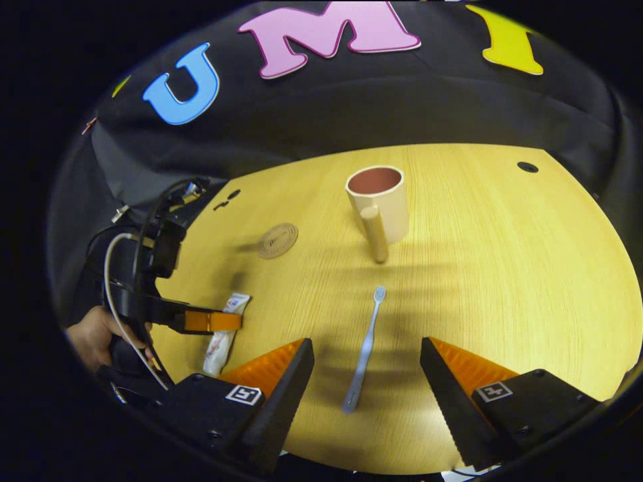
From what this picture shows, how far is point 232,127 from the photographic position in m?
0.53

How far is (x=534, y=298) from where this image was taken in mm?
148

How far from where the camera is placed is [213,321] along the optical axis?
9.55 inches

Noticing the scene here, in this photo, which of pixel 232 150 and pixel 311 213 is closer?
pixel 311 213

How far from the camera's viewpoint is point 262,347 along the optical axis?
0.865 ft

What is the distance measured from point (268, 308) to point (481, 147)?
0.62 metres

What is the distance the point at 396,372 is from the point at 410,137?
0.57 meters

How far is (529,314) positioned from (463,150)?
45.0cm

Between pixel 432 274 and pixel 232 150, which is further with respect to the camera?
pixel 232 150

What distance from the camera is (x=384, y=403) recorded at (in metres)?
0.15

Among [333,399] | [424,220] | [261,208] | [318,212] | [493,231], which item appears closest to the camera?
[333,399]

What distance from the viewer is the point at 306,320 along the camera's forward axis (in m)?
0.27

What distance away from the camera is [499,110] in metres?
0.28

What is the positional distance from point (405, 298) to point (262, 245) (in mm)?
298

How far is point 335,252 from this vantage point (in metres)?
0.33

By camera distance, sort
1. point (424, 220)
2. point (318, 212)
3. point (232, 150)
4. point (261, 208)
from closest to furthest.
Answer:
point (424, 220)
point (318, 212)
point (261, 208)
point (232, 150)

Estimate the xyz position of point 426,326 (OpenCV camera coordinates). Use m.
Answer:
(0.111, 0.107, 0.198)

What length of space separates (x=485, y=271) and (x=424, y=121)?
430mm

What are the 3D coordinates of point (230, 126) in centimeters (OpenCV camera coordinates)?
(-29.6, -38.5, 52.3)

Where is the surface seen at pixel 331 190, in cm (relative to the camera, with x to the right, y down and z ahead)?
(2.0, -12.8, 46.8)

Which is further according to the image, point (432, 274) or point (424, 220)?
point (424, 220)

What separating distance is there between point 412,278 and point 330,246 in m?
0.15

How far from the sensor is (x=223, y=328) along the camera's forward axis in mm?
254
